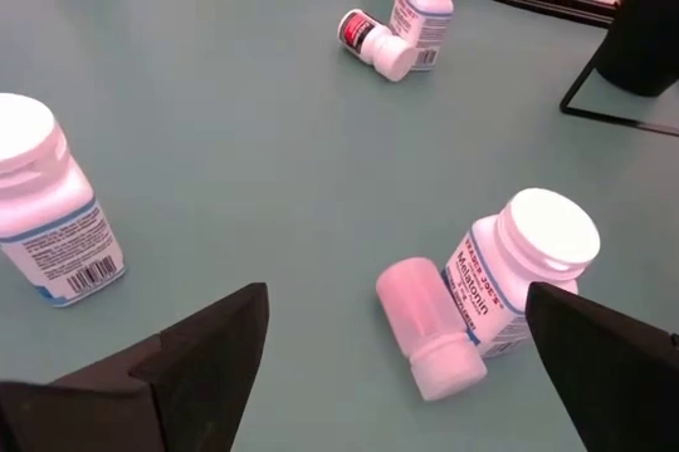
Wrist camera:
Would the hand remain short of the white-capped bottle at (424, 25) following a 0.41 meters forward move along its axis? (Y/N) N
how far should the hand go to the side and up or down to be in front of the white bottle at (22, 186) left: 0.127 meters, up: 0.020 meters
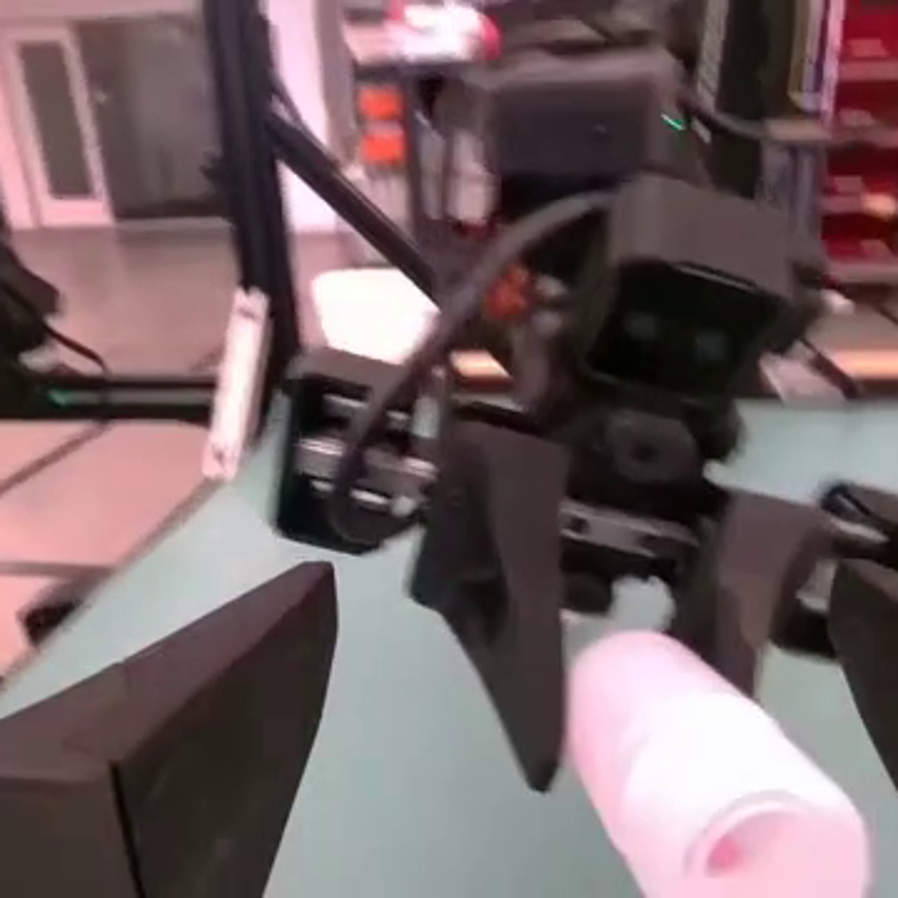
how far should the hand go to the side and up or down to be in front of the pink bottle right: 0.019 meters, down: 0.026 meters
